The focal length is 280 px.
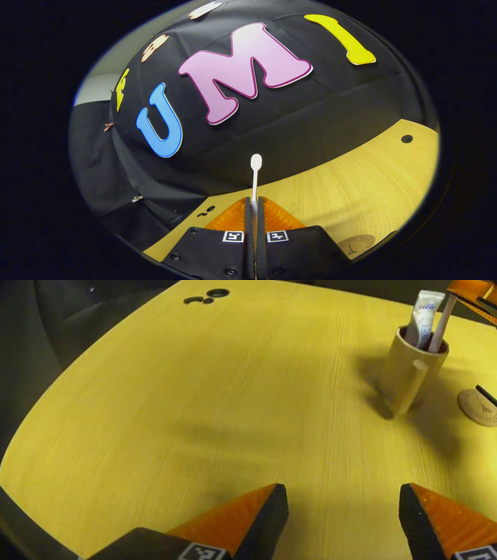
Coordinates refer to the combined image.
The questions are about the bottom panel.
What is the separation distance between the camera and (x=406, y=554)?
21.0 cm

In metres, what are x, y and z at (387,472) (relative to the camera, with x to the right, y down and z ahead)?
(0.148, 0.073, 0.273)

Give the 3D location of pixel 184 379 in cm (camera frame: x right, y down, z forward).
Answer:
(-9.3, -6.1, 38.4)

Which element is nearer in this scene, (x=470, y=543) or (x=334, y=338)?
(x=470, y=543)

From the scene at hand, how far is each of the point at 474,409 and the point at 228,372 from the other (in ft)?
1.265

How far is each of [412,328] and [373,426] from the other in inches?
6.32

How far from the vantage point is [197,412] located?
0.345 m

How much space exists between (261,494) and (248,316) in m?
0.438

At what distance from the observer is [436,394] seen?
1.131 feet

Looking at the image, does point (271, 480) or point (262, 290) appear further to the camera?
point (262, 290)

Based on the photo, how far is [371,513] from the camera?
0.246 metres

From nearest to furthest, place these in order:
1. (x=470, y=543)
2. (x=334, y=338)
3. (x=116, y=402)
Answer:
(x=470, y=543), (x=116, y=402), (x=334, y=338)

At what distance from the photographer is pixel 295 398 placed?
355mm

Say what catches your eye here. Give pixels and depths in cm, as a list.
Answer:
- wooden desktop (214, 396): 36.1 cm
- cup (411, 371): 25.6 cm
- coaster (482, 407): 31.6 cm
- toothpaste (425, 316): 26.8 cm

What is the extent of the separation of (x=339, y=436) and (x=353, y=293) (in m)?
0.476

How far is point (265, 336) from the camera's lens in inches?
17.62

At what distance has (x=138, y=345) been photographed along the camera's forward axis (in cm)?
43.9

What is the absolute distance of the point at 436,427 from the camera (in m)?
0.305
